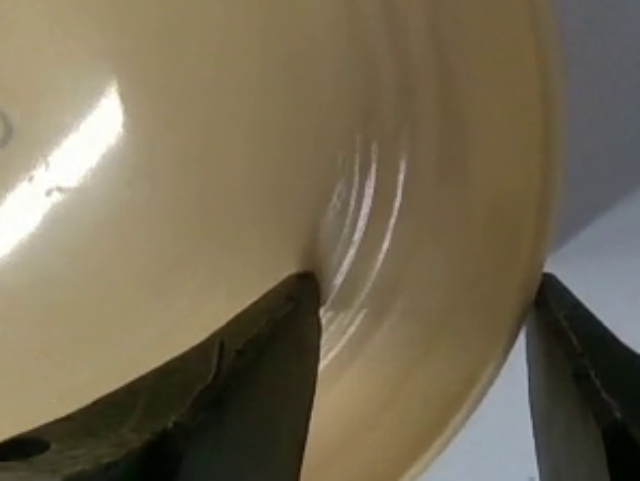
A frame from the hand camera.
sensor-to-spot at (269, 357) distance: 4.3 inches
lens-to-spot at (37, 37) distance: 5.2 inches
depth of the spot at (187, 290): 6.2 inches
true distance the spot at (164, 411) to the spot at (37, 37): 2.7 inches
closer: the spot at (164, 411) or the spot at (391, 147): The spot at (164, 411)
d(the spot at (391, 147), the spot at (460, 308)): 1.3 inches
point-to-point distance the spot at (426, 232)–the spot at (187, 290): 1.7 inches
